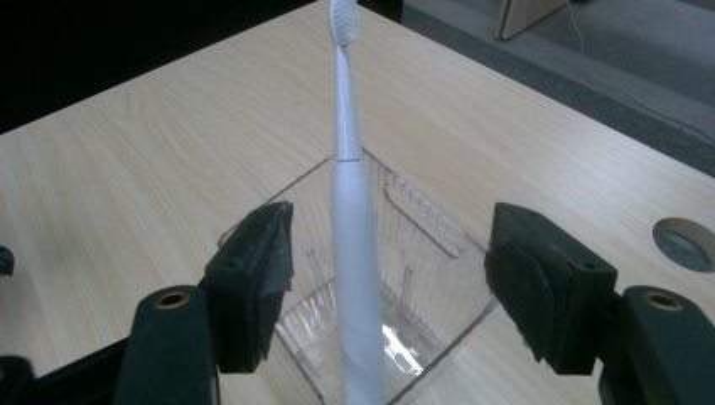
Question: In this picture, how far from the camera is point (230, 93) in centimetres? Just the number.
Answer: 42.5

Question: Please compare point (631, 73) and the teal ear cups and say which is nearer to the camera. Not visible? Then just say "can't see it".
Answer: can't see it

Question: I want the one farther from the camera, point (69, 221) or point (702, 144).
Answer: point (702, 144)

